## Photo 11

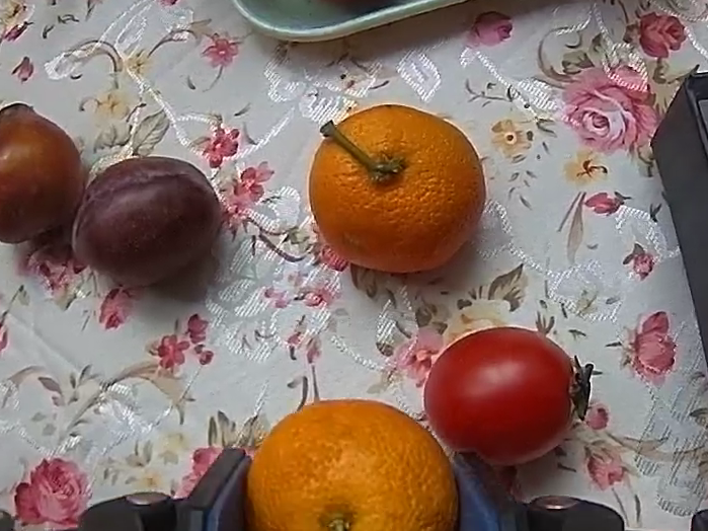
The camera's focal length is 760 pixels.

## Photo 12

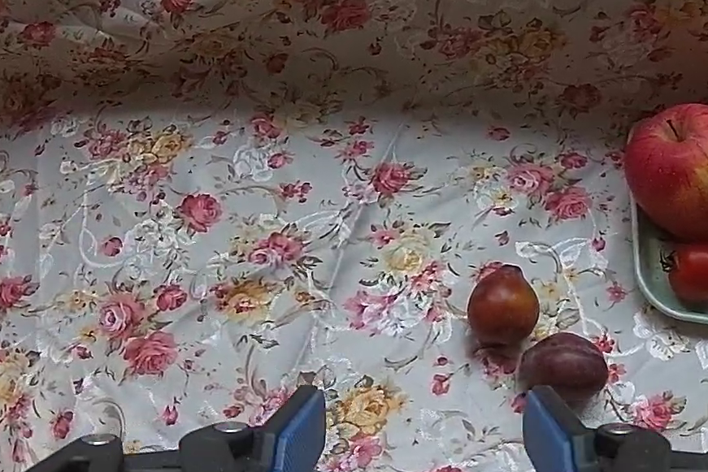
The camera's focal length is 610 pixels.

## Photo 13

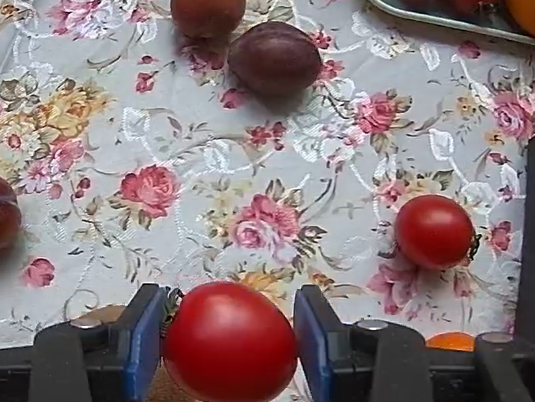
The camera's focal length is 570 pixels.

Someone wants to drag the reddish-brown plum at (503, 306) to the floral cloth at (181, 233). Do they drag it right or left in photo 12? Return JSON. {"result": "left"}
